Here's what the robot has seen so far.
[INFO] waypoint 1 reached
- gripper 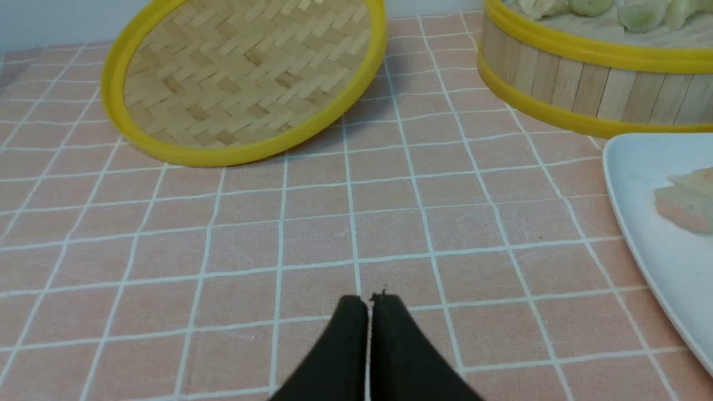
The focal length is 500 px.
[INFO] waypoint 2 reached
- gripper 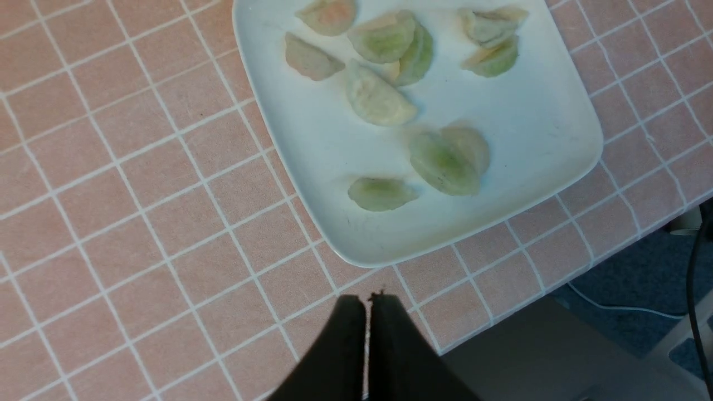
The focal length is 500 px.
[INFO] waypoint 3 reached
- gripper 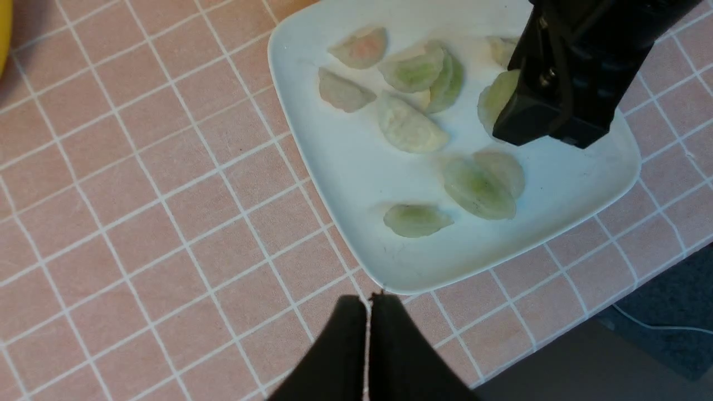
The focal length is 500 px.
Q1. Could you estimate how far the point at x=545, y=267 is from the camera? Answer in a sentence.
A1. I'd say 0.389 metres.

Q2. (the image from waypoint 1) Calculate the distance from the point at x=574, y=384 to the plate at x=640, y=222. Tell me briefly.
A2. About 0.122 metres apart.

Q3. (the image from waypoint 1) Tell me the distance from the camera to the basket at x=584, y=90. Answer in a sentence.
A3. That's 0.375 metres.

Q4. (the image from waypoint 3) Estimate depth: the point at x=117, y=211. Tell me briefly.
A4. Looks like 0.372 metres.

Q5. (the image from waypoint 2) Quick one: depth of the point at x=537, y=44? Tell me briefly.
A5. Looks like 0.404 metres.

